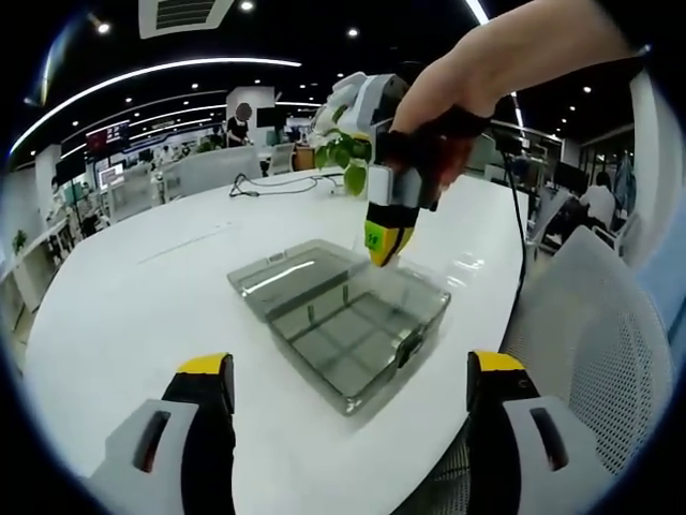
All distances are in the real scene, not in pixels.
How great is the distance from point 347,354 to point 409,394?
2.89 inches

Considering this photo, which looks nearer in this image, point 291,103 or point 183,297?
point 183,297

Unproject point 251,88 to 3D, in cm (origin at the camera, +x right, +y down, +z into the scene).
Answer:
(-231.1, -396.9, 390.4)

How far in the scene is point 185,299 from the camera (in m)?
0.26

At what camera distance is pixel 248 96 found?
12.994 ft

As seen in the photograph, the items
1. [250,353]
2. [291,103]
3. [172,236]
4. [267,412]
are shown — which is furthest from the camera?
[291,103]

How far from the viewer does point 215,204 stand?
68.2 centimetres

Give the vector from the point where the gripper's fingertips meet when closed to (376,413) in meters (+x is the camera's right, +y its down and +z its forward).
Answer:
(0.020, 0.073, 0.040)

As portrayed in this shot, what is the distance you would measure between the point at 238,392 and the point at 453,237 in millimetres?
486

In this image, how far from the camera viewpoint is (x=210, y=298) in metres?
0.27

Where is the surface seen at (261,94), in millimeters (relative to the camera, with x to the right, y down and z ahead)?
(-2110, -3867, 4123)

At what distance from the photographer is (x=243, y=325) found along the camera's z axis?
0.773ft

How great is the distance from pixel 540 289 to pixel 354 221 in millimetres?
420

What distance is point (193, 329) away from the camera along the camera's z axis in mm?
217

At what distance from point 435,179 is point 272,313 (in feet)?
0.63

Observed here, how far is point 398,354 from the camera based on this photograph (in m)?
0.16

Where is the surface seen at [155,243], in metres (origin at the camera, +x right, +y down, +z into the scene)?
(-0.490, -0.033, 0.419)

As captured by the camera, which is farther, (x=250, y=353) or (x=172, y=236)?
(x=172, y=236)

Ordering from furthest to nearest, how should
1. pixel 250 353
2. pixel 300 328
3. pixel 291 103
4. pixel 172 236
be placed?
pixel 291 103, pixel 172 236, pixel 300 328, pixel 250 353

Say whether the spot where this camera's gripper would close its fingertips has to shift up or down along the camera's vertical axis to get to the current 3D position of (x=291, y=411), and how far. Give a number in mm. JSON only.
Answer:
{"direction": "down", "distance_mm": 72}

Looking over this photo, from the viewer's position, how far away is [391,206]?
181 mm

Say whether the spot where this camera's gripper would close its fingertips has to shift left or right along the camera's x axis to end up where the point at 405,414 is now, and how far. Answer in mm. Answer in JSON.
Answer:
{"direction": "right", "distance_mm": 44}

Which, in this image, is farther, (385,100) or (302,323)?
(302,323)

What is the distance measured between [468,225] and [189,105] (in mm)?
6437

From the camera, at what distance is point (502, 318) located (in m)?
0.25

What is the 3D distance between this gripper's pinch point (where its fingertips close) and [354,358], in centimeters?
10.1

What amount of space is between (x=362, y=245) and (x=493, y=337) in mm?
278
